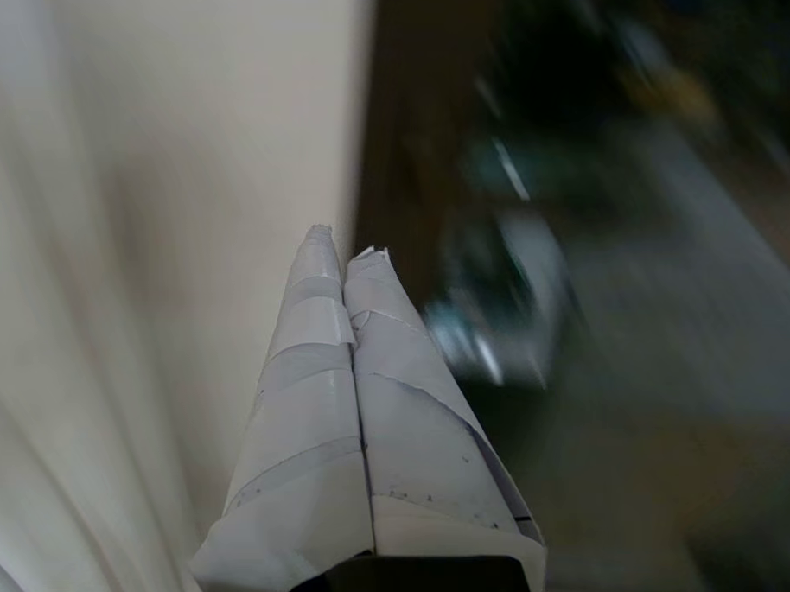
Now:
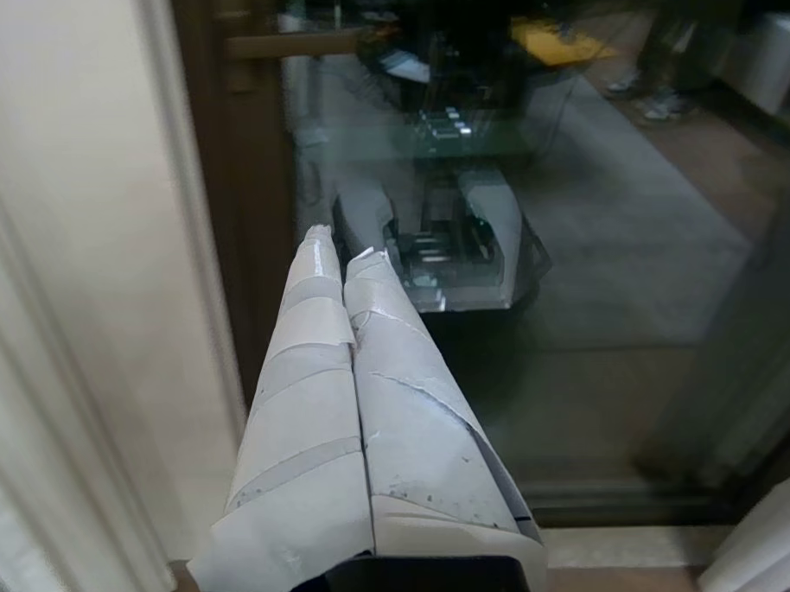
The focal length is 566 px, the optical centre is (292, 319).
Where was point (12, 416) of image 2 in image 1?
[113, 498]
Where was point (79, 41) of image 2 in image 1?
[251, 151]
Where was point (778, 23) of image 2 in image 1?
out of view
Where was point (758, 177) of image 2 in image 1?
out of view
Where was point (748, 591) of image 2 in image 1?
out of view
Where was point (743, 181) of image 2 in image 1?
out of view
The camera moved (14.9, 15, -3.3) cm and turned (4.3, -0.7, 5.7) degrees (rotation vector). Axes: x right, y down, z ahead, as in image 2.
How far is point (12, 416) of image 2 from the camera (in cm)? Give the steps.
In image 1: (113, 498)
Lens distortion: small
With the camera's turn undone = (113, 498) rotated by (-4.3, 0.7, -5.7) degrees = (137, 562)
Parallax in y = 562 − 416 = 146 px
Pixels from centre = 562 − 319 = 243 px
Depth = (focal length × move down − pixels from centre × move ahead) / parallax = (566 × 15 − 243 × (-3.3)) / 146 = (8490 − (-801.9)) / 146 = 9291.9 / 146 = 63.6 cm
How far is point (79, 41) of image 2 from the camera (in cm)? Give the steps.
In image 1: (251, 151)
Lens distortion: small
With the camera's turn undone = (251, 151) rotated by (-4.3, 0.7, -5.7) degrees = (245, 201)
Parallax in x = 245 − 79 = 166 px
Pixels from centre = 245 − 292 = -47 px
Depth = (focal length × move right − pixels from centre × move ahead) / parallax = (566 × 14.9 − (-47) × (-3.3)) / 166 = (8433.4 − 155.1) / 166 = 8278.3 / 166 = 49.9 cm
